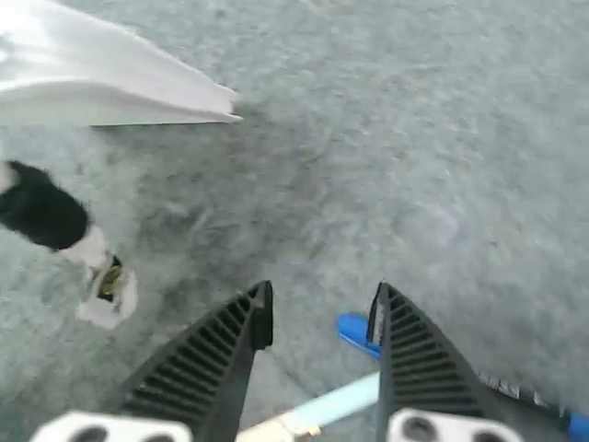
Q1. Please report the distance between the lens and the point at (413, 41).
A1. Close to 29.8 centimeters.

Q2. quick q: the blue pen at (354, 331) under 40 centimeters from the cam? Yes or no?
A2. yes

Q3. Need depth of the point at (568, 252) from the camera.
A3. The point at (568, 252) sits about 22.4 centimeters away.

Q4. In this picture, how far from the camera is the point at (275, 212)?
A4. Depth: 25.1 centimeters.

Q5. Depth of the point at (565, 70) from the viewer?
A5. Maybe 27.7 centimeters.

Q6. Camera-to-point at (482, 319) range?
A6. Maybe 21.5 centimeters.

Q7. Looking at this photo, what's the depth of the point at (503, 375)?
A7. Roughly 20.4 centimeters.

